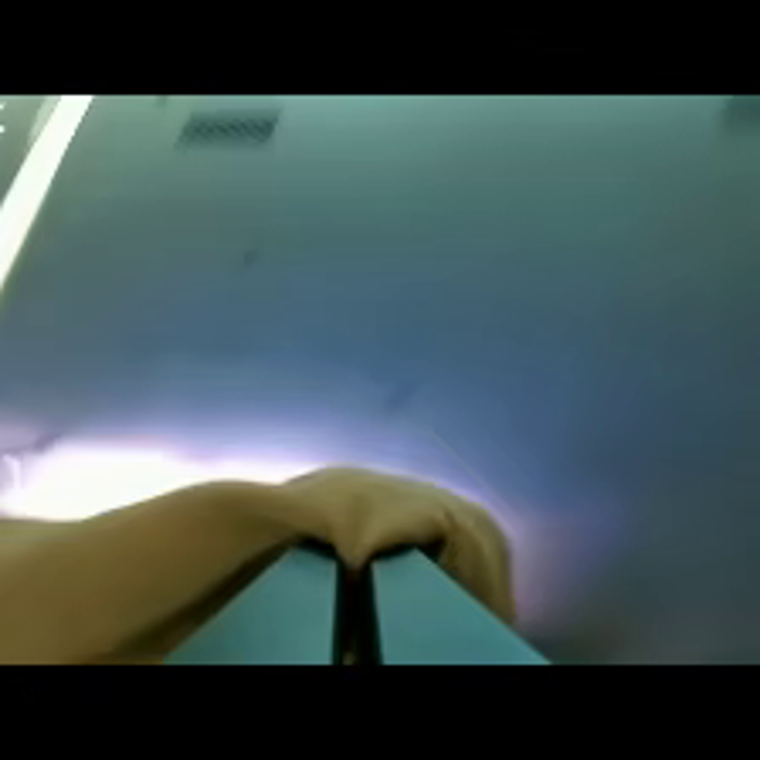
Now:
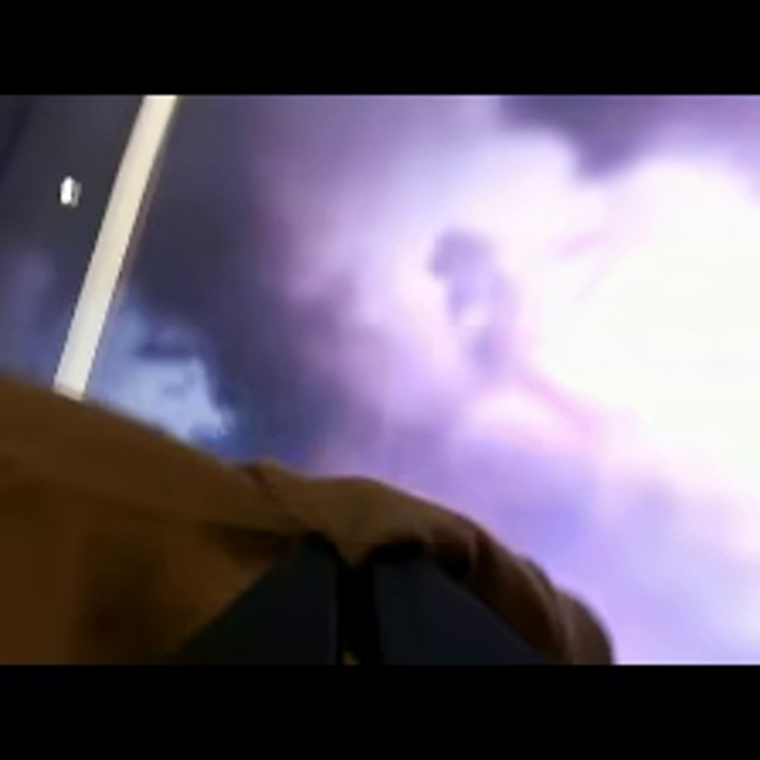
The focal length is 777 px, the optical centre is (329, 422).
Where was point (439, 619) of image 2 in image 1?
on the gripper
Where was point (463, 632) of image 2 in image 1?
on the gripper
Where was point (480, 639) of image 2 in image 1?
on the gripper
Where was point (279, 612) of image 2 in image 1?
on the gripper
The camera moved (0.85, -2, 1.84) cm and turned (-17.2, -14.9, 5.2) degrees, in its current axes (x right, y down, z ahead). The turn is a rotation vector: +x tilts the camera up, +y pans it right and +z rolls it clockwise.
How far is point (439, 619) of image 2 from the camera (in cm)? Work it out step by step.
In image 1: it moves with the camera, so can't triangulate
Estimated depth ≈ 11.4 cm
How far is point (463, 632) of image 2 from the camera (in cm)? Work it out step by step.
In image 1: it moves with the camera, so can't triangulate
Estimated depth ≈ 11.0 cm
